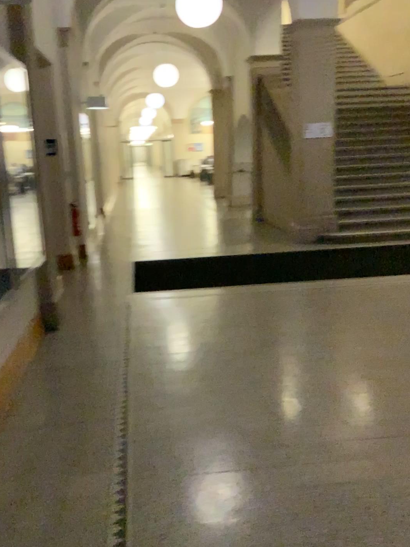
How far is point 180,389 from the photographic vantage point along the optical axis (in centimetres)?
400

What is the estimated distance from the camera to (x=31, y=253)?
413 cm

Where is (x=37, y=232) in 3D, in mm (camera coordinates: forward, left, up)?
(4664, 1264, 307)

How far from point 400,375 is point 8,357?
8.37ft

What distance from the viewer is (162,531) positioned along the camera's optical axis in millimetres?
2521

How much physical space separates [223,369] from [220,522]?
1.81 metres

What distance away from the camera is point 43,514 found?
105 inches

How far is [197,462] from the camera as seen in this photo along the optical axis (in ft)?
10.1

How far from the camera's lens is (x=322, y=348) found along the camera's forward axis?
4703mm

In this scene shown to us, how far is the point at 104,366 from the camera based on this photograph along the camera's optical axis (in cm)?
446

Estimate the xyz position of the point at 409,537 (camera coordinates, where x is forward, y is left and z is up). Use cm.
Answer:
(244, -80, -104)

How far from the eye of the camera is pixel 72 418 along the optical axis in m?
3.63

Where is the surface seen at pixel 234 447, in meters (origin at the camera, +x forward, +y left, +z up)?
(3.21, -0.16, -0.90)

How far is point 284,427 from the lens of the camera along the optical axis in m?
3.43
